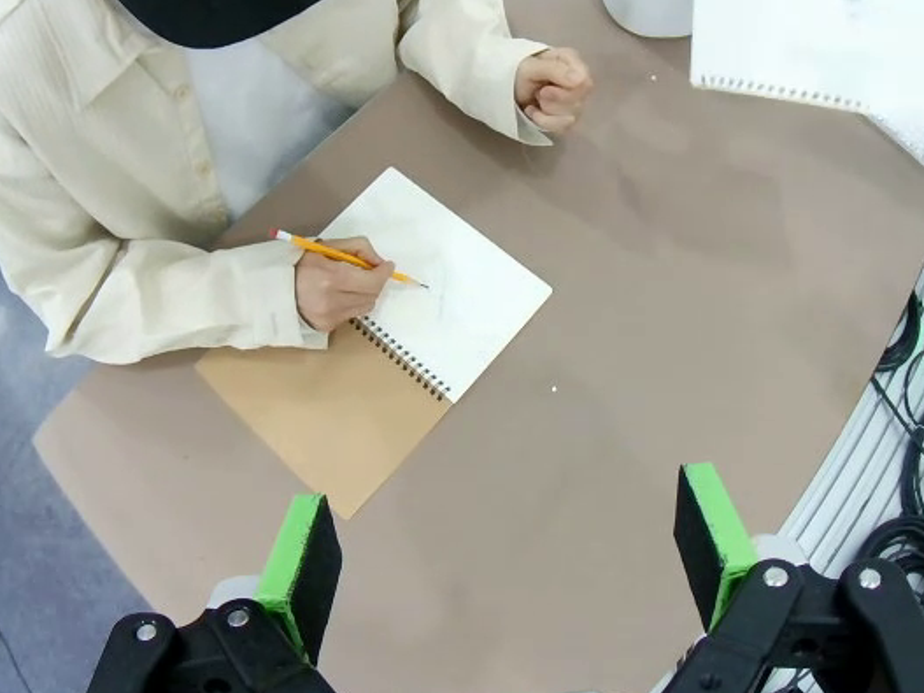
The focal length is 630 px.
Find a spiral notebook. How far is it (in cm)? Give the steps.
Position in the image: (346, 409)
Edges: (269, 445), (475, 230)
Span in pixels = sqrt((475 - 269)^2 + (445 - 230)^2) = 298 px
Real span: about 27.9 cm
Distance from the camera = focal length * real span / span in pixels = 630 * 27.9 / 298 = 59.0 cm
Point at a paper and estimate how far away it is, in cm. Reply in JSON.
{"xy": [777, 32], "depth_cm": 37.1}
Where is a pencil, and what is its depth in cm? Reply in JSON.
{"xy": [302, 242], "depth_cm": 50.9}
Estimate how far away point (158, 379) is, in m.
0.572
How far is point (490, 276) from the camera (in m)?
0.592
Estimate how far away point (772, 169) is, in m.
0.622
